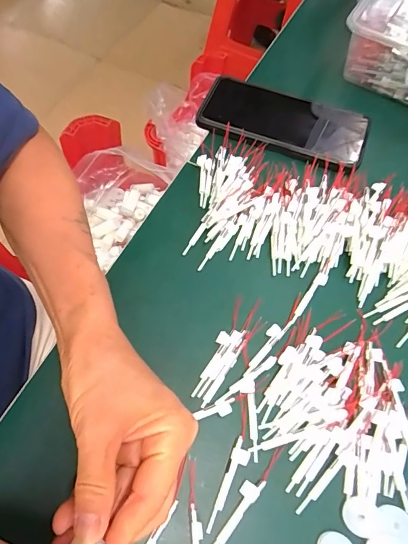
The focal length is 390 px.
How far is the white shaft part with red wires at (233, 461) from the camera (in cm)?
25.1
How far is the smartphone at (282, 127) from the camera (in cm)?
38.7
